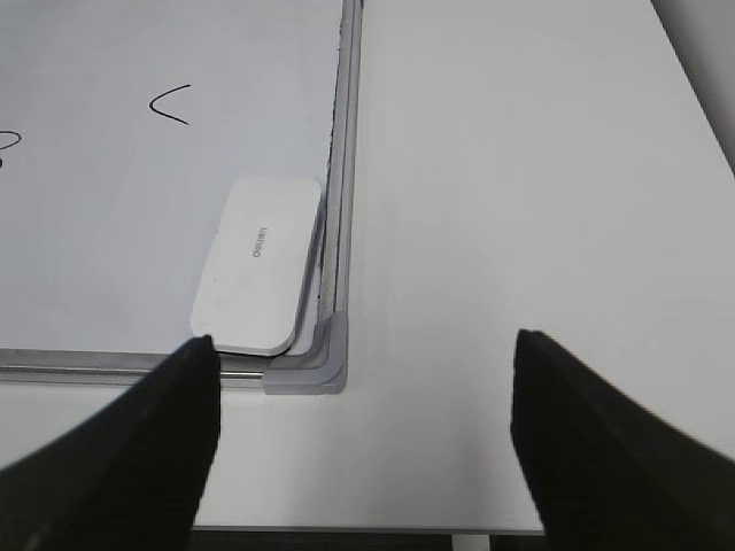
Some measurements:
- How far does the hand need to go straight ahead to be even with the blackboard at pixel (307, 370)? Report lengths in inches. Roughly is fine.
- Approx. 7 in.
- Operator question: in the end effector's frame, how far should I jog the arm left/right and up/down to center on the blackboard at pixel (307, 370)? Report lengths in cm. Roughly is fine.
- Move 3 cm to the left and 13 cm down.
